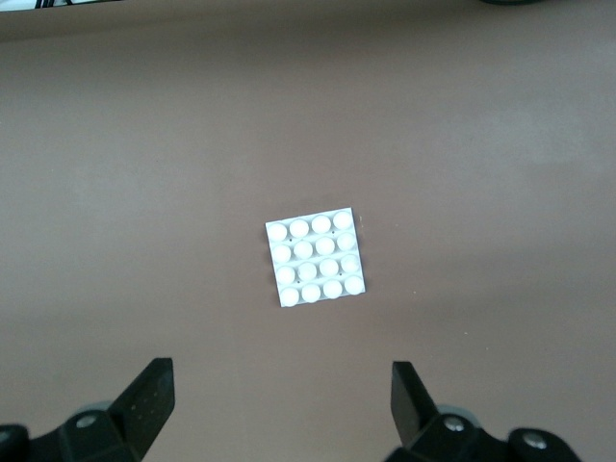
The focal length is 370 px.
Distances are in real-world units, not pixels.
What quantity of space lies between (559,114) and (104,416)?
0.65 meters

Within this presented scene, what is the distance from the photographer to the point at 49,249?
21.72 inches

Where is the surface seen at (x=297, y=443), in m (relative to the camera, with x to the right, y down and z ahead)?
(-0.019, 0.326, 0.572)

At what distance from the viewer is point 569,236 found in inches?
21.85

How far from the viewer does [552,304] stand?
1.842 ft

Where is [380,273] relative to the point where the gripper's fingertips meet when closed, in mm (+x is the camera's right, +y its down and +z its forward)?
(116, 2, 394)

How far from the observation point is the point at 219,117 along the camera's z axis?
0.54 meters

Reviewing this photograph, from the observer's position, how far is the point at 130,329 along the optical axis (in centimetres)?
56.0

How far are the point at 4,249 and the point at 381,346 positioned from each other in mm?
584

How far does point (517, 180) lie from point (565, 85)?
0.506 feet

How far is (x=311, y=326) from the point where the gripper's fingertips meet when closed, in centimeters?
40.7

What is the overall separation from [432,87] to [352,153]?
151 mm

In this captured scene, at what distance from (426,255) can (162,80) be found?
466 mm

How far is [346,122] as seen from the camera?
1.781ft

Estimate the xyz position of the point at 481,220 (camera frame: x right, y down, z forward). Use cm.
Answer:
(25.5, -1.7, 55.3)

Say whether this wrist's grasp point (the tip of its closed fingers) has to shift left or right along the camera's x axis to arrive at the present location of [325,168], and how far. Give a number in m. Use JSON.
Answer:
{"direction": "right", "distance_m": 0.033}

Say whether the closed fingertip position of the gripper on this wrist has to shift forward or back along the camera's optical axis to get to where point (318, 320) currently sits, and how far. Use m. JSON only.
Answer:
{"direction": "forward", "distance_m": 0.398}

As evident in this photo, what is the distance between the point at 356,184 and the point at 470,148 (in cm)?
17.5

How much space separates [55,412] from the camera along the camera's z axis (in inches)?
22.30

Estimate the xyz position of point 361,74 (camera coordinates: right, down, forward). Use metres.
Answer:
(0.074, -0.229, 0.539)

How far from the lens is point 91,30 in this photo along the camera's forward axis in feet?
1.75

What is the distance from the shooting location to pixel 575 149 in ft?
1.79
